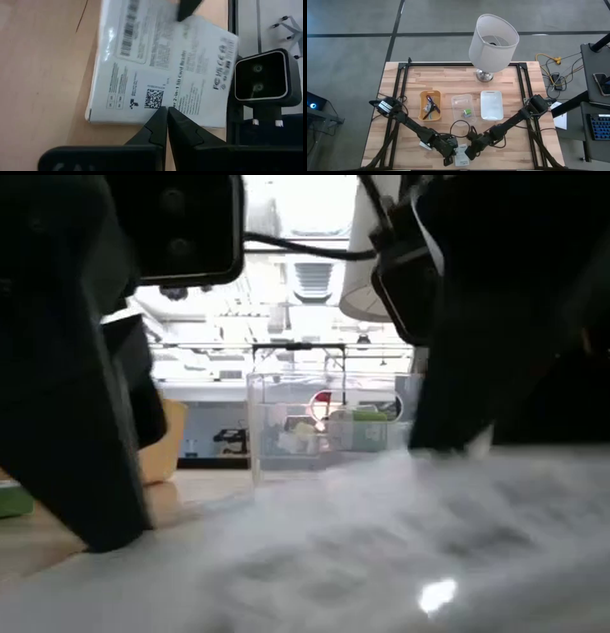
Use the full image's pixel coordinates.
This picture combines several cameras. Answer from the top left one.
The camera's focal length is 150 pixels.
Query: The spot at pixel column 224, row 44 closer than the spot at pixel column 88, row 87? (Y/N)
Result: N
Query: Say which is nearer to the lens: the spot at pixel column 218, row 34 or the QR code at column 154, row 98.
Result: The QR code at column 154, row 98 is nearer the lens.
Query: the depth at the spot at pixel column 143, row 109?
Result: Close to 0.09 m.
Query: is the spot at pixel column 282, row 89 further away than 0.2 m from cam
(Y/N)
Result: N
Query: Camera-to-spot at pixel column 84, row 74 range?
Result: Close to 0.08 m.
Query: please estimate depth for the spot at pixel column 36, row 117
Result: The spot at pixel column 36, row 117 sits about 0.07 m away.
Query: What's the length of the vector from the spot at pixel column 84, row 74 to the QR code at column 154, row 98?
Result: It comes to 0.04 m.
